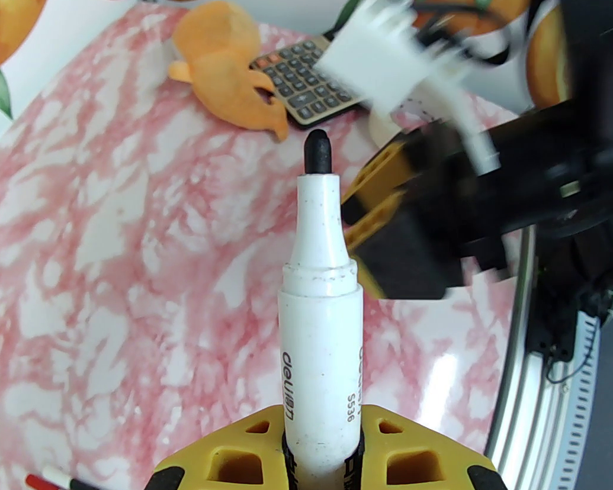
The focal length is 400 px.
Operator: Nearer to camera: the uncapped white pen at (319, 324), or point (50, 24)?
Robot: the uncapped white pen at (319, 324)
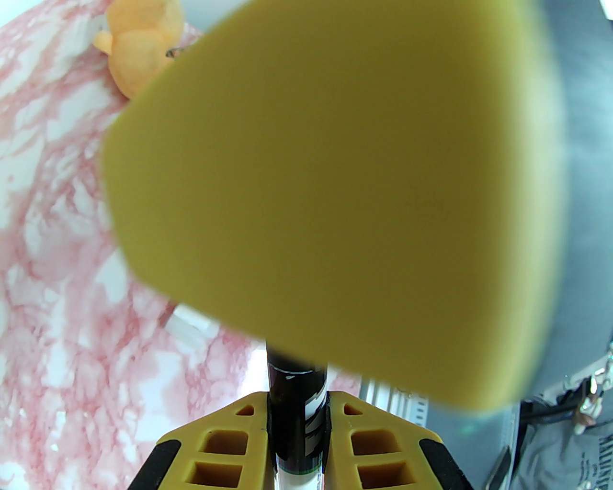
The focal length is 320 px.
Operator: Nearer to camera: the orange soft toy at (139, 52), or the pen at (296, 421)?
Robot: the pen
